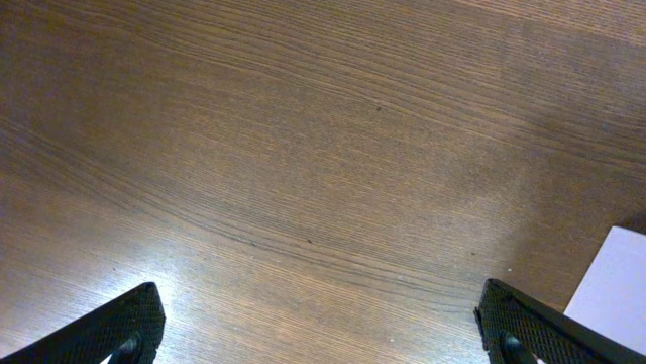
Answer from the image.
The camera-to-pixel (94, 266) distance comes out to 35.5 centimeters.
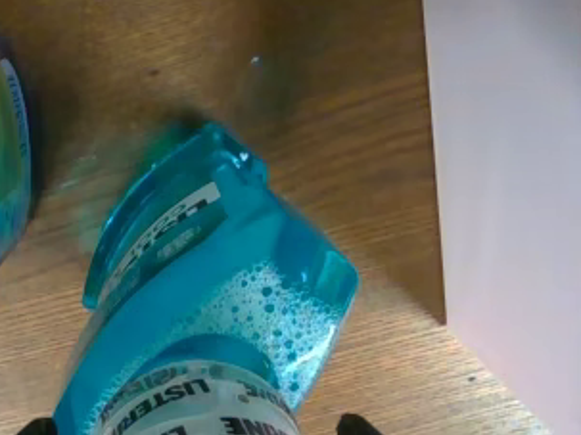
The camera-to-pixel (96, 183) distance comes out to 22.5 centimeters.
